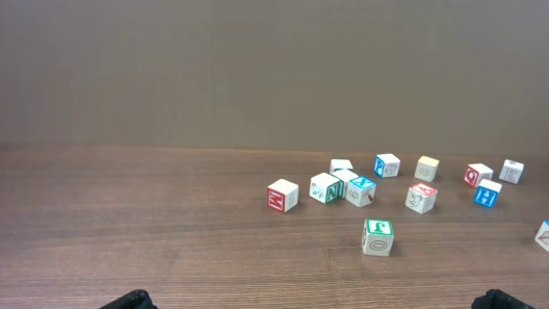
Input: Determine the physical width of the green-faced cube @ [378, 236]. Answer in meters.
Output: It measures about 0.034 meters.
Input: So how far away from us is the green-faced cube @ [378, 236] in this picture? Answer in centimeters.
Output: 37.4 centimeters or so.
